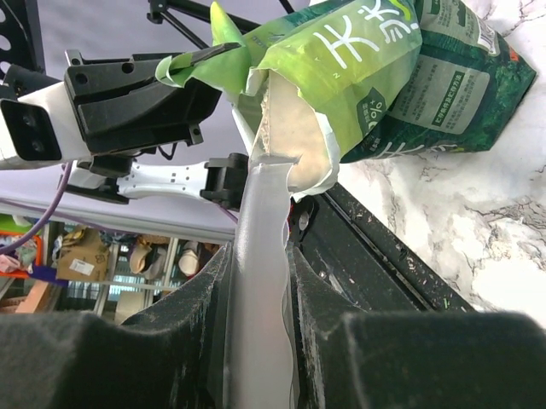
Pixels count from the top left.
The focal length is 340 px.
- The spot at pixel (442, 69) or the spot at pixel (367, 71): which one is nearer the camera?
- the spot at pixel (367, 71)
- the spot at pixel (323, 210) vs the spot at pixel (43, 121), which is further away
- the spot at pixel (323, 210)
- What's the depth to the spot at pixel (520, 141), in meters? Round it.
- 0.24 m
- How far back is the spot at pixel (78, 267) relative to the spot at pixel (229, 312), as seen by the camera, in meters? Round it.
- 2.13 m
